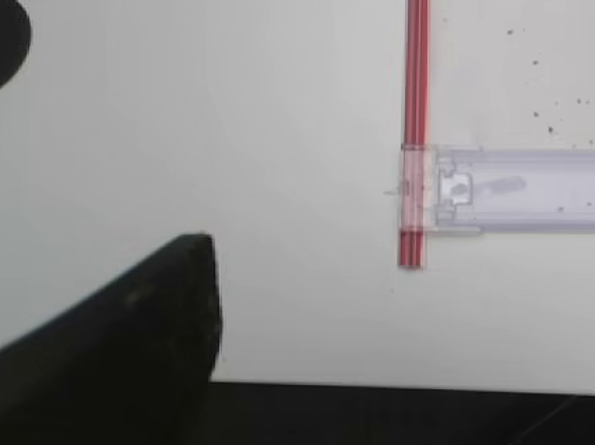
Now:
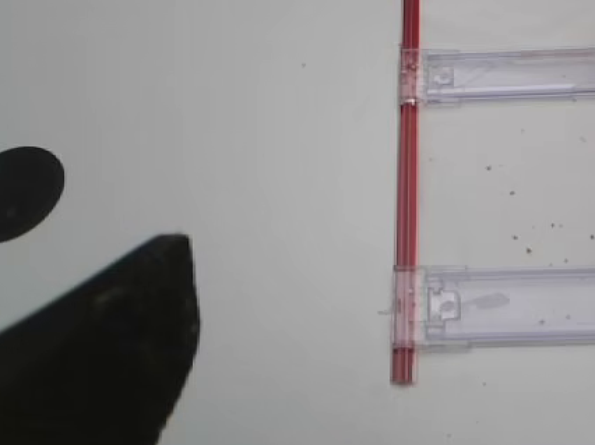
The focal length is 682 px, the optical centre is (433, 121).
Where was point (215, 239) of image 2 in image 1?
[204, 106]
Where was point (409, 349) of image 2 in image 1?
[418, 233]
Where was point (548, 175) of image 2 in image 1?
[578, 42]
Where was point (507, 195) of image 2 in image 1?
[530, 66]
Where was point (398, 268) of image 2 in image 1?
[406, 147]
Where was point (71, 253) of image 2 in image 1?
[48, 117]
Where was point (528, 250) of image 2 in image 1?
[550, 129]
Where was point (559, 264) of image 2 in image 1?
[584, 146]
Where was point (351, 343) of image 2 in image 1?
[355, 225]
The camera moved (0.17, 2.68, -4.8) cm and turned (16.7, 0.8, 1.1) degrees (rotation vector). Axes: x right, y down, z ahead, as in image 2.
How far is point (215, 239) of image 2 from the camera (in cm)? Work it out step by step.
Same point in image 1: (204, 106)
Lens distortion: small
With the camera's turn undone = (204, 106) rotated by (-16.7, -0.8, -1.1) degrees = (186, 315)
Shift in y = 315 − 239 = 76 px
Pixels from centre = 315 − 121 = 194 px
Depth = (focal length × move down − pixels from centre × move ahead) ÷ shift = (682 × 2.68 − 194 × (-4.8)) ÷ 76 = (1827.76 − (-931.2)) ÷ 76 = 2758.96 ÷ 76 = 36.3 cm
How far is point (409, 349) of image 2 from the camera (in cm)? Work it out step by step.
Same point in image 1: (418, 233)
Lens distortion: small
With the camera's turn undone = (418, 233) rotated by (-16.7, -0.8, -1.1) degrees = (411, 455)
Shift in y = 455 − 349 = 106 px
Pixels from centre = 455 − 121 = 334 px
Depth = (focal length × move down − pixels from centre × move ahead) ÷ shift = (682 × 2.68 − 334 × (-4.8)) ÷ 106 = (1827.76 − (-1603.2)) ÷ 106 = 3430.96 ÷ 106 = 32.4 cm
